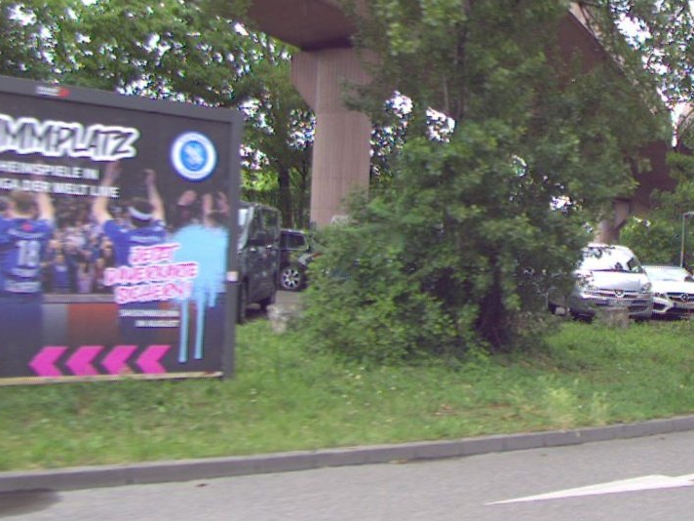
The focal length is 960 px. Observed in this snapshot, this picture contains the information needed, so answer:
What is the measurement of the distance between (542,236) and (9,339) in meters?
5.94

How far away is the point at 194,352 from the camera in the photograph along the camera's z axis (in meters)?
10.3

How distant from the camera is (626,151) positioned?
11.9 metres

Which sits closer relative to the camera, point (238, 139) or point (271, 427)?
point (271, 427)

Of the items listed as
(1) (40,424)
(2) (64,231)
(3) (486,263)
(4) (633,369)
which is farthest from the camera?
(4) (633,369)

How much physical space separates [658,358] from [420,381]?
15.8 feet

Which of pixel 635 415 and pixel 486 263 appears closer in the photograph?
pixel 635 415

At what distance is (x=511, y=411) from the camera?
32.3 ft

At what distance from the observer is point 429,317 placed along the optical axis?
1180cm

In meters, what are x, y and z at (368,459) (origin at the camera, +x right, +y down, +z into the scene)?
(0.20, 1.62, 8.17)

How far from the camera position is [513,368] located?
1191cm

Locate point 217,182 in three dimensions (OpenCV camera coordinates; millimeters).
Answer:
(-1317, -779, 10333)

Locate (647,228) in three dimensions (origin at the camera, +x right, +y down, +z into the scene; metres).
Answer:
(16.31, -1.69, 50.50)

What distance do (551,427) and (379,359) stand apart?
2793 mm

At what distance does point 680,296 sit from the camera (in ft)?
74.5

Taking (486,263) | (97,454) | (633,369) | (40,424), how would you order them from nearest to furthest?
(97,454) → (40,424) → (486,263) → (633,369)

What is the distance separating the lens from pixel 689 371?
12.4 m

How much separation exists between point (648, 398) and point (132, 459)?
20.4ft

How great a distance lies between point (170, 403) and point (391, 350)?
3.20 m

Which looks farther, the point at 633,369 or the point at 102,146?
the point at 633,369

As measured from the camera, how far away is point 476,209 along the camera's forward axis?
11.4 meters

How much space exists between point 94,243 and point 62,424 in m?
1.82

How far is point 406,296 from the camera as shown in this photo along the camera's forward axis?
482 inches
